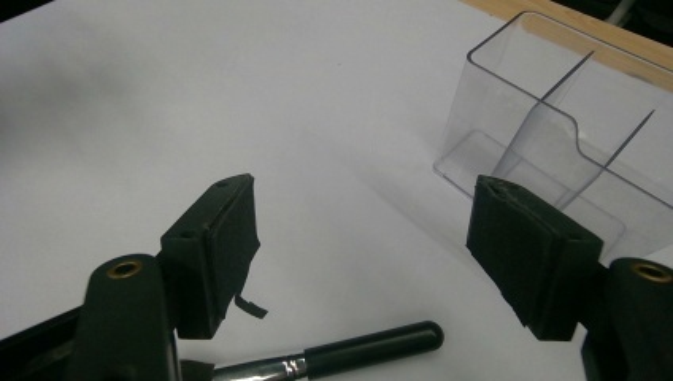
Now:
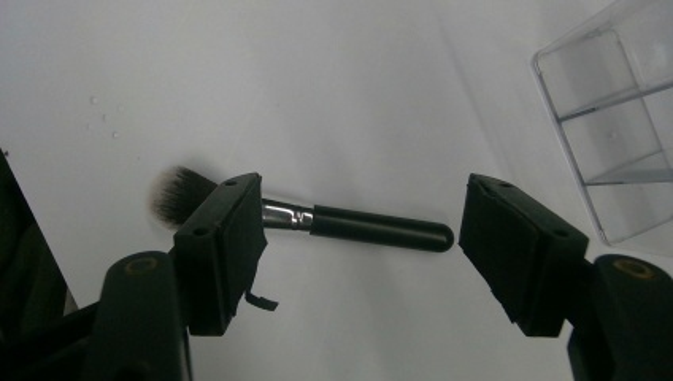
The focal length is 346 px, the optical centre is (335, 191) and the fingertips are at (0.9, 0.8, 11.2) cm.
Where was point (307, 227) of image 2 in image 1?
[304, 374]
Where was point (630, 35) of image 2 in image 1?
[490, 128]
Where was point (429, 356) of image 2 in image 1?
out of view
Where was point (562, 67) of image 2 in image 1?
[457, 164]
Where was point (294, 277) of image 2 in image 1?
out of view
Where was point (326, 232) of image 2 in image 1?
[322, 371]
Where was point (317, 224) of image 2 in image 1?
[312, 366]
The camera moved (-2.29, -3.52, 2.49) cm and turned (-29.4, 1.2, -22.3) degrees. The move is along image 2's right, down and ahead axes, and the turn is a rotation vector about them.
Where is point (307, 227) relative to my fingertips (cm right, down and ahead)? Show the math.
In image 1: (304, 374)
Lens distortion: small
Without the rotation = (304, 374) rotated by (29.4, -1.2, 22.3) degrees = (273, 163)
Disparity in y = 163 - 227 = -64 px
Pixels from centre = 163 - 191 = -28 px
Depth = (focal length * move down - pixels from centre * move ahead) / disparity = (346 * (-3.52) - (-28) * 2.49) / (-64) = (-1217.92 - (-69.72)) / (-64) = -1148.2 / (-64) = 17.9 cm
Right of the camera = (x - centre x) * depth / focal length = (307 - 335) * 17.9 / 346 = -1.4 cm
Down from the camera = (y - centre y) * depth / focal length = (227 - 191) * 17.9 / 346 = 1.9 cm
From the fingertips = (right, down, depth) - fingertips = (-1.4, 1.9, 17.9) - (0.9, 0.8, 11.2) = (-2.3, 1.1, 6.7) cm
Between the fingers? no
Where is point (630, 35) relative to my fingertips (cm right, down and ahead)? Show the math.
In image 1: (490, 128)
Lens distortion: small
Without the rotation = (490, 128) rotated by (29.4, -1.2, 22.3) degrees = (566, -2)
Disparity in x = 566 - 630 = -64 px
Pixels from centre = 566 - 335 = 231 px
Depth = (focal length * move right - pixels from centre * move ahead) / disparity = (346 * (-2.29) - 231 * 2.49) / (-64) = (-792.34 - 575.19) / (-64) = -1367.53 / (-64) = 21.4 cm
Right of the camera ≈ 18.5 cm
Down from the camera ≈ -9.7 cm
From the fingertips = (right, down, depth) - fingertips = (18.5, -9.7, 21.4) - (0.9, 0.8, 11.2) = (17.6, -10.5, 10.2) cm
Between the fingers? no
